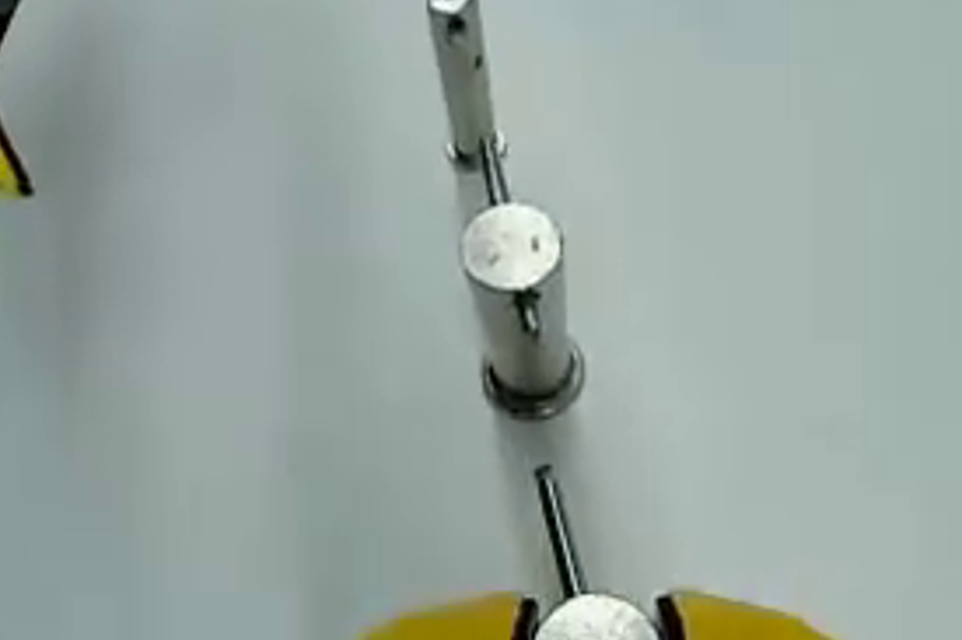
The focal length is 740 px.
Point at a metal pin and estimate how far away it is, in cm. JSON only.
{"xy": [515, 253], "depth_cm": 13.8}
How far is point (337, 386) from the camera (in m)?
0.20
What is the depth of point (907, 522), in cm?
17.0
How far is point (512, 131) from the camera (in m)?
0.24
